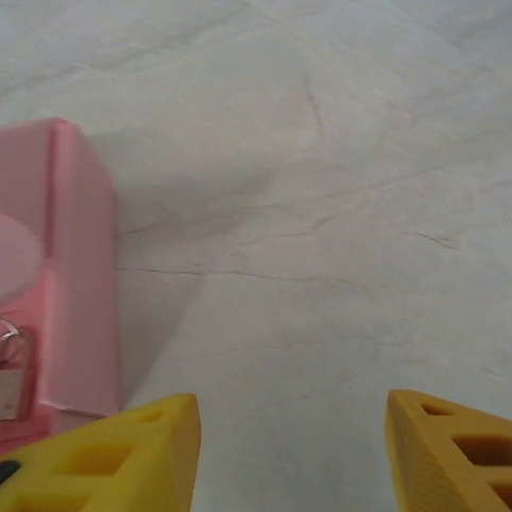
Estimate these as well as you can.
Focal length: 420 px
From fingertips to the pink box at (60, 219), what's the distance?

10.0 cm

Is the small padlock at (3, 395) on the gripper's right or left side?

left

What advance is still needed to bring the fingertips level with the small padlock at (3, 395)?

4.3 cm

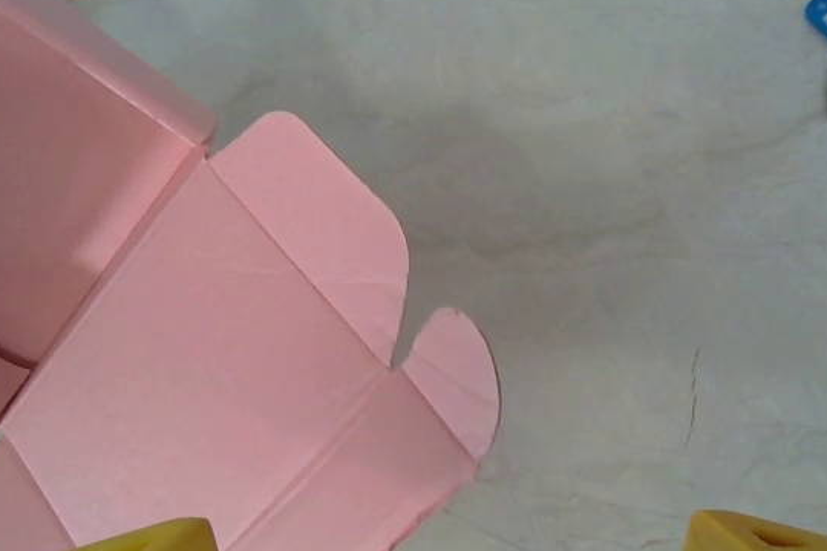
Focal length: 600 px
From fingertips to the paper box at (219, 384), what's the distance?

12.9 cm

